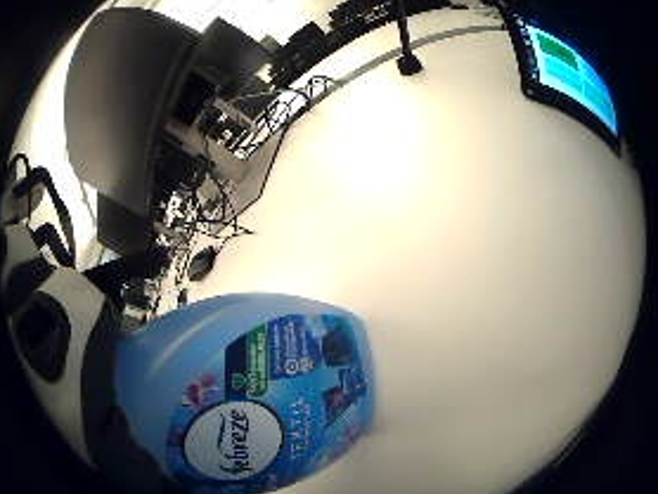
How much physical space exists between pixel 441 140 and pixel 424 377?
0.150 metres

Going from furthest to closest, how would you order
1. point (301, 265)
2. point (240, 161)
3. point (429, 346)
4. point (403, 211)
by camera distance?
point (240, 161)
point (301, 265)
point (403, 211)
point (429, 346)

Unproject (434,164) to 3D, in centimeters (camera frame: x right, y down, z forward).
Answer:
(7.2, -5.6, 10.4)

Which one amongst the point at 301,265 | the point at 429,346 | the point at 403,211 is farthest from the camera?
the point at 301,265

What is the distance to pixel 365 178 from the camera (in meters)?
0.141

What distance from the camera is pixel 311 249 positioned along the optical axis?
152 mm

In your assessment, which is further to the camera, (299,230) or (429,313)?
(299,230)

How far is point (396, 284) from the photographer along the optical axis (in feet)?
0.316

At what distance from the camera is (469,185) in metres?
0.085

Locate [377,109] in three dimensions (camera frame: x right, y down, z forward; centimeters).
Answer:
(5.7, -15.6, 16.7)

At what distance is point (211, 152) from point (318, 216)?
1.043 feet

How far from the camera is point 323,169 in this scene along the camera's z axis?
18.8 centimetres

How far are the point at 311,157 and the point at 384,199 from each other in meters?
0.143

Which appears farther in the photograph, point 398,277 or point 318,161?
point 318,161

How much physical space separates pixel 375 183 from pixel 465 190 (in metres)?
0.066

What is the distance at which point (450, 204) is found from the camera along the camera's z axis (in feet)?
0.296

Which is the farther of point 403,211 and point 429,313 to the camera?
point 403,211

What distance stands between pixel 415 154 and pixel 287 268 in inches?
5.64

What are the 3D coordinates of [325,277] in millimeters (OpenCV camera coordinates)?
(-3, 23, 130)

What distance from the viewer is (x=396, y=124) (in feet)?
0.460

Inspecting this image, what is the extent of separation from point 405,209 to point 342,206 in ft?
0.181

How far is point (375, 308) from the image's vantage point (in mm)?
98

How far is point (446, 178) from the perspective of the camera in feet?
0.316
